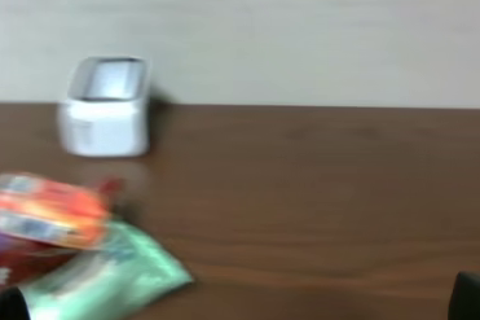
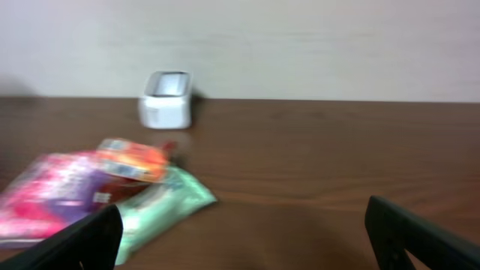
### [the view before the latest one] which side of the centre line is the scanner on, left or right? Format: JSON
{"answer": "left"}

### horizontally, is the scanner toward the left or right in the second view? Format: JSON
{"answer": "left"}

